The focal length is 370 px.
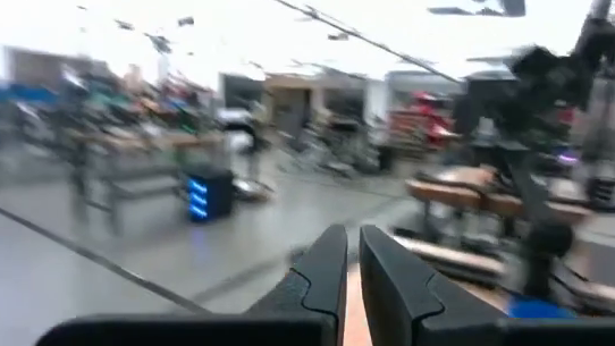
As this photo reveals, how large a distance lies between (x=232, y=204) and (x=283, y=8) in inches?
112.83

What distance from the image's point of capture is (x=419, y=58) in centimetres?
503.2

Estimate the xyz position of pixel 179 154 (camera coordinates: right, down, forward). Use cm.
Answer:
(-133.6, -19.0, 392.0)

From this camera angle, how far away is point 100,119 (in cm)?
342.2

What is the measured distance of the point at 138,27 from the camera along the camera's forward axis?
4662 millimetres

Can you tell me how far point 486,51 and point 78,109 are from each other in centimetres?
483.9

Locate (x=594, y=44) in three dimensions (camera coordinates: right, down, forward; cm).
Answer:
(46.0, -20.6, 56.7)

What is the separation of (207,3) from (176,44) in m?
0.659

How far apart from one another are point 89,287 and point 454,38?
495.6 centimetres

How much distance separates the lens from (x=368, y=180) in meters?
5.131

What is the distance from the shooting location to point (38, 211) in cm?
380.5

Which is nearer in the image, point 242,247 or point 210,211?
point 242,247

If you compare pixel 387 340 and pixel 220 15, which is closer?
pixel 387 340

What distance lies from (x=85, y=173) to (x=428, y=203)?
11.340 feet

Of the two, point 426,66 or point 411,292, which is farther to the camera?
point 426,66

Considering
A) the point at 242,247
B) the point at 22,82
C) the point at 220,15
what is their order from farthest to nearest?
the point at 220,15, the point at 22,82, the point at 242,247

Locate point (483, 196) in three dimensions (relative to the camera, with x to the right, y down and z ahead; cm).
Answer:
(76.7, 10.3, 155.8)

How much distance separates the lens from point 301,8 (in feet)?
16.736

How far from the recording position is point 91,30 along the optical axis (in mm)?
4462

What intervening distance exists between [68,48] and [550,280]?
5228mm

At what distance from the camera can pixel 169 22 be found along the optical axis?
15.563 ft

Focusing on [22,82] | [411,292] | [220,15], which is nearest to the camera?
[411,292]

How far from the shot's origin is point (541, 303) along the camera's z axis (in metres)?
0.477
